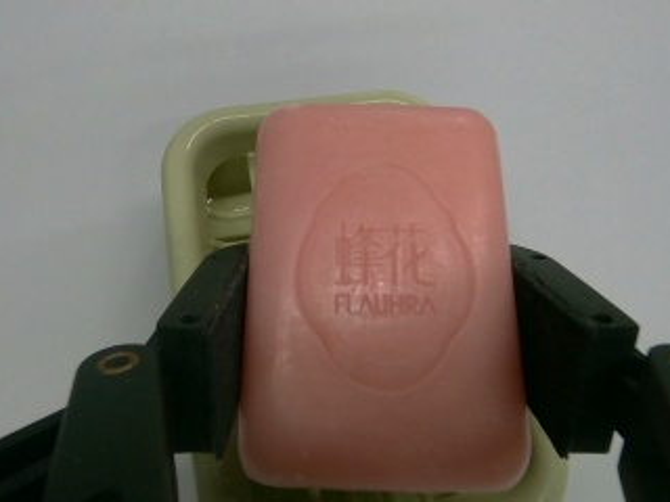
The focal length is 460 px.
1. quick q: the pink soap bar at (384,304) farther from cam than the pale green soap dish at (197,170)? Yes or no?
No.
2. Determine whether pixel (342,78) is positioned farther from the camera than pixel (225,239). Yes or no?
Yes.
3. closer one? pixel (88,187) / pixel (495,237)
Pixel (495,237).
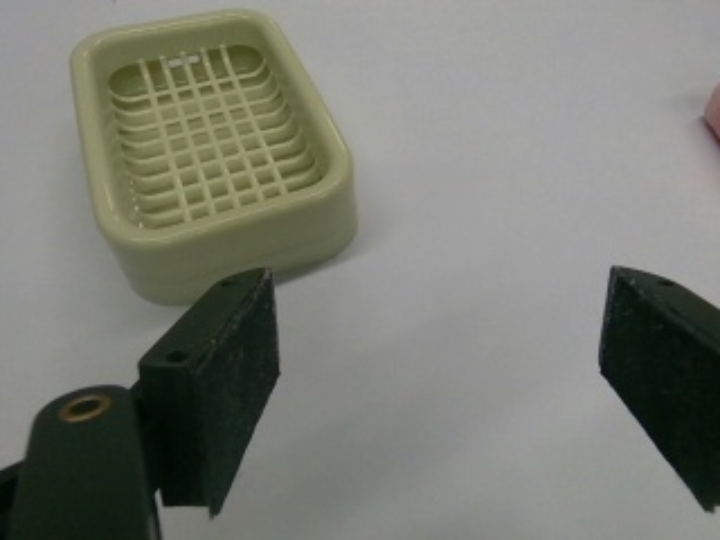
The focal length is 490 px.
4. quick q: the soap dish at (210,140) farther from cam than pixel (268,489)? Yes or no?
Yes.
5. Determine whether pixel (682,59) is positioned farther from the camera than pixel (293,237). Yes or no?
Yes.
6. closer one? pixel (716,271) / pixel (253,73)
Pixel (716,271).
